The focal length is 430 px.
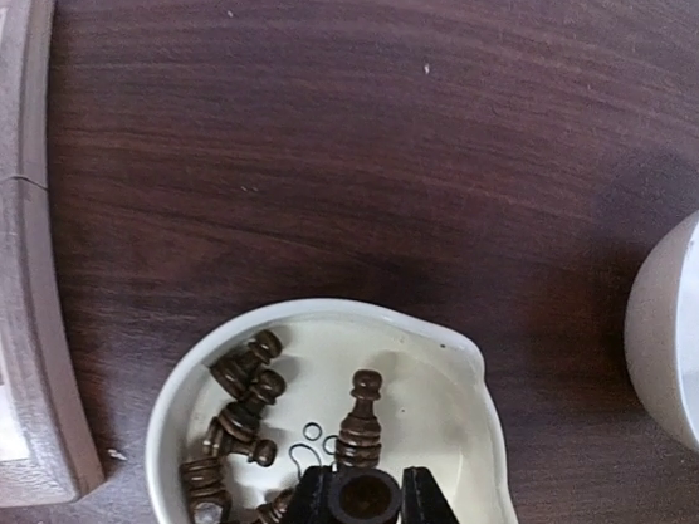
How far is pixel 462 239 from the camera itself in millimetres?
182

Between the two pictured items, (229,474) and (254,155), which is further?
(254,155)

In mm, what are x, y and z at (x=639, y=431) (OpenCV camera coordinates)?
(149, 88, 173)

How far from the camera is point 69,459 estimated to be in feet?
0.449

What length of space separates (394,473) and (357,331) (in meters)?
0.060

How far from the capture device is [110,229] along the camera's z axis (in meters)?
0.173

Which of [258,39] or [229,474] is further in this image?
[258,39]

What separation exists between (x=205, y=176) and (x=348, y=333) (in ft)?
0.305

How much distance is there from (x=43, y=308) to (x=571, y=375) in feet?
0.782

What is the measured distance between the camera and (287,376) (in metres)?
0.158

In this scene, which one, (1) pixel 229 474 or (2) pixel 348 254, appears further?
(2) pixel 348 254

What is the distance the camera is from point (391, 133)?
18.7cm

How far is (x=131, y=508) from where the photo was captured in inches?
6.12

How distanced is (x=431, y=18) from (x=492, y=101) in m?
0.057

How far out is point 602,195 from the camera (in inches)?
7.48

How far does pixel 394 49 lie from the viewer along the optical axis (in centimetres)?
19.4

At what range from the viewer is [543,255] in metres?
0.183

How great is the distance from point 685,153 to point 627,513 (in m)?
0.212

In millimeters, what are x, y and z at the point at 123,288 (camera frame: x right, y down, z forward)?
(-99, 12, 170)

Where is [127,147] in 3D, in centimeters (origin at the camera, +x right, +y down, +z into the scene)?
(-10.5, -5.4, 17.9)

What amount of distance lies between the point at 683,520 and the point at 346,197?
0.271 metres
